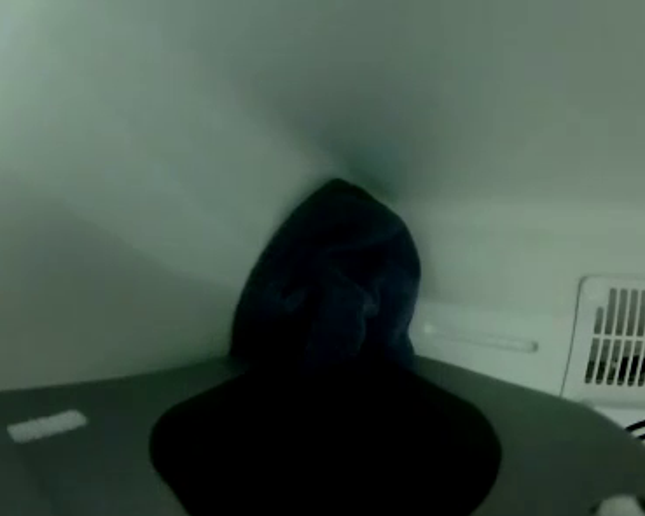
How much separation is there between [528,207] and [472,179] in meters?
0.039

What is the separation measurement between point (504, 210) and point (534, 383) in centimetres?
8.8

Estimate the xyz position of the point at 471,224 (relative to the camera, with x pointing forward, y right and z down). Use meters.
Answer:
(0.124, 0.076, -0.015)

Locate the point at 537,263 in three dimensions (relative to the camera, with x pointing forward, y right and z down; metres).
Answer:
(0.108, 0.104, 0.006)

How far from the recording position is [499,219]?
116 millimetres

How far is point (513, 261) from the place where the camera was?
11.4 centimetres

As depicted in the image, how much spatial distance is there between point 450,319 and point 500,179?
0.074m

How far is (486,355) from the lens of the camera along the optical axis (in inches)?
4.65

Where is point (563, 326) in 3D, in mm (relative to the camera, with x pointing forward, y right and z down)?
(99, 114, 37)

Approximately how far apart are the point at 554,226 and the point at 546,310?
0.135ft

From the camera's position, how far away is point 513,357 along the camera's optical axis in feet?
0.365

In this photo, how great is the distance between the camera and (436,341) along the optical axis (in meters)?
0.132

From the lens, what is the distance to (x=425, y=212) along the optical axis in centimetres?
13.1

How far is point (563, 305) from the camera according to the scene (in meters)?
0.100

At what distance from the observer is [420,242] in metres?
0.139

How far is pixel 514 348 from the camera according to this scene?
0.111 metres
